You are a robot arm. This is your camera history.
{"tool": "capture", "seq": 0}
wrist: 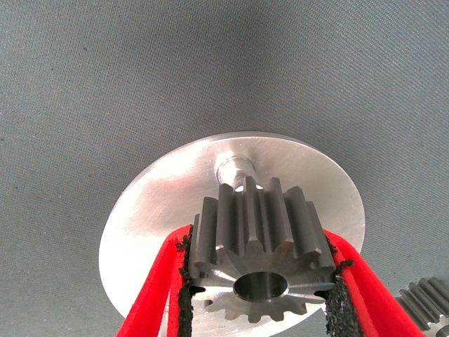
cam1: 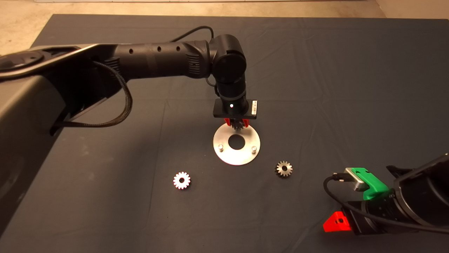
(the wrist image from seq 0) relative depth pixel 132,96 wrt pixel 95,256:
-0.030 metres
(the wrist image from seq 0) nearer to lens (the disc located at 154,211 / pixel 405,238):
the disc located at 154,211
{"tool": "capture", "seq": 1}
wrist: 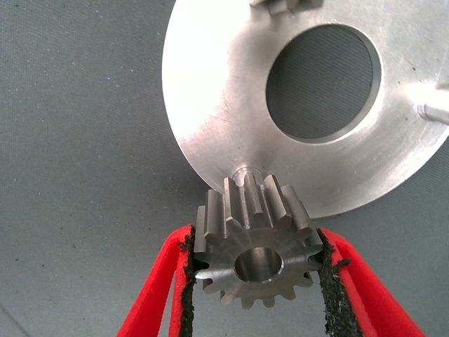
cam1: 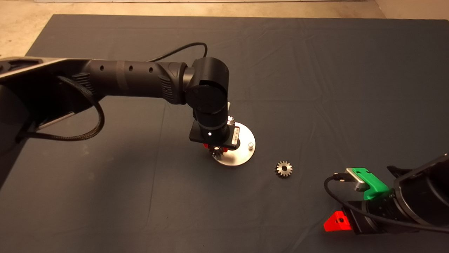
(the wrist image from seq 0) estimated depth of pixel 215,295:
0.077 metres
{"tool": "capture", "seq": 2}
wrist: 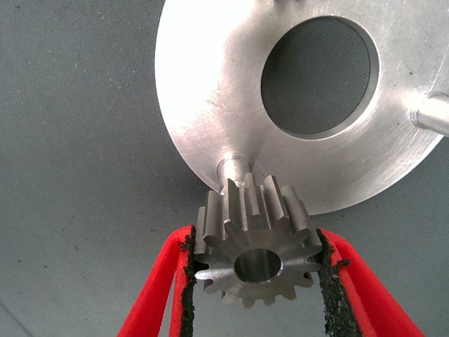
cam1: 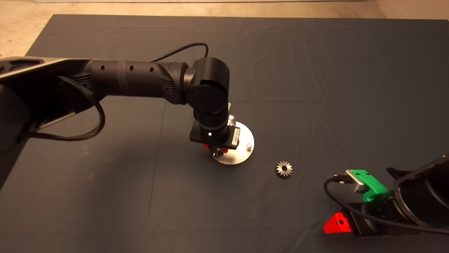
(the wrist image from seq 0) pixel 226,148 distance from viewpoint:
0.108 metres
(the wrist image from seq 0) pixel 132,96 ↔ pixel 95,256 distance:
0.080 metres
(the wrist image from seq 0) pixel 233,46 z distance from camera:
0.098 metres
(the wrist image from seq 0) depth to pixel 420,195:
0.143 metres
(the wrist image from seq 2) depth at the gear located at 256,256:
0.090 metres
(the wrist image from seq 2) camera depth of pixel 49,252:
0.157 metres
